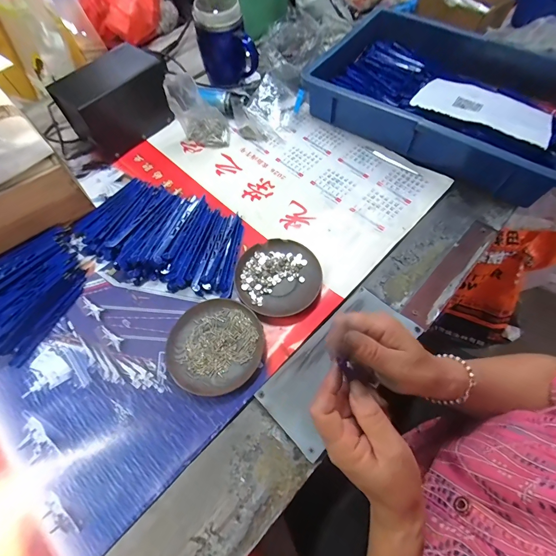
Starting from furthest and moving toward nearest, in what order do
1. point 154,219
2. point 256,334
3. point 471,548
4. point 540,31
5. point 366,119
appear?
point 540,31 → point 366,119 → point 154,219 → point 256,334 → point 471,548

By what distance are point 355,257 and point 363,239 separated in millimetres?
35

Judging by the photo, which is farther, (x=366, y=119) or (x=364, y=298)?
(x=366, y=119)

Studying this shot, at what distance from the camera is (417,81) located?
22.99 inches

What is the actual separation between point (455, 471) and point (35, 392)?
474mm

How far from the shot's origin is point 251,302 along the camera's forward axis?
407 mm

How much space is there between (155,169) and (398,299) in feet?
1.465

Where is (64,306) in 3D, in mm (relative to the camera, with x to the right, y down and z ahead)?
(-288, 39, 421)

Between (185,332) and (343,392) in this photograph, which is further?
(185,332)

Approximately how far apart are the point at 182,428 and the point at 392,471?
225 mm

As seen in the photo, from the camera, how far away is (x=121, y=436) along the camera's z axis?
1.143 feet

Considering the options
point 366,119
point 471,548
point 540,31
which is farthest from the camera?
point 540,31

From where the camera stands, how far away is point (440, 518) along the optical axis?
0.924 feet

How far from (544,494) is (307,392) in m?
0.209

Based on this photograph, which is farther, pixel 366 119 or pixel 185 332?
pixel 366 119

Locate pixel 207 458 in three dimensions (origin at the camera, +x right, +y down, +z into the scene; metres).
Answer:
(-0.076, 0.195, 0.336)

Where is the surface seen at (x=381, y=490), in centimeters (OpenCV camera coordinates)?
(8.0, 16.4, 24.0)

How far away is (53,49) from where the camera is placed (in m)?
0.554

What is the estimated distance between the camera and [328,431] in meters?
0.245

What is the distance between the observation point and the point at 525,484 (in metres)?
0.233

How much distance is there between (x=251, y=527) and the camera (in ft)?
1.011

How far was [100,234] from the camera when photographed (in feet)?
1.482

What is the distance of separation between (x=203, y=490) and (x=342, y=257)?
0.324 metres
